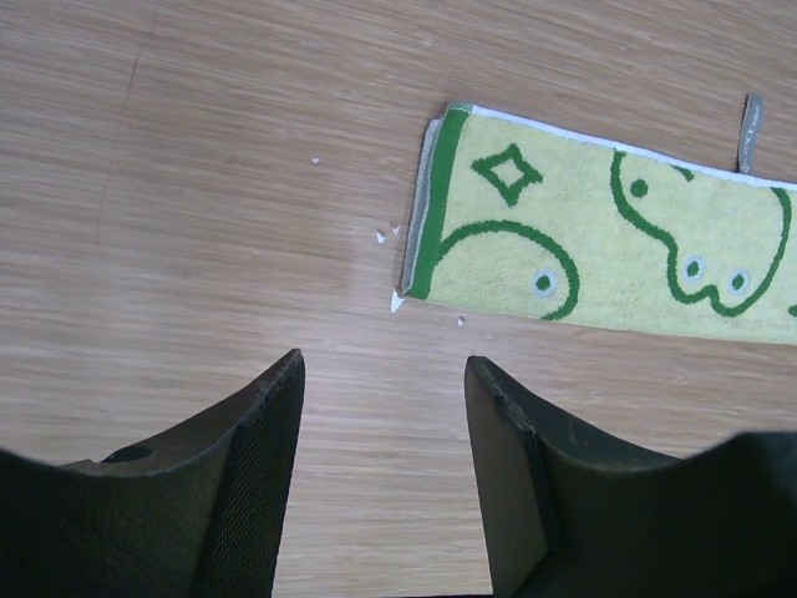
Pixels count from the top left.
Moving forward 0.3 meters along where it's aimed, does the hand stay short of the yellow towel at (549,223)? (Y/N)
N
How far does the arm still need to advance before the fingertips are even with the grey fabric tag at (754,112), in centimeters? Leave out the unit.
24.4
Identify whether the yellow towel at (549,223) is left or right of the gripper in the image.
right
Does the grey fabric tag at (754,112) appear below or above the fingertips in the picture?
above
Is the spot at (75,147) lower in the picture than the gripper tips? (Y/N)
N
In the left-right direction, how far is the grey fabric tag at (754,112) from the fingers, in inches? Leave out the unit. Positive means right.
10.3
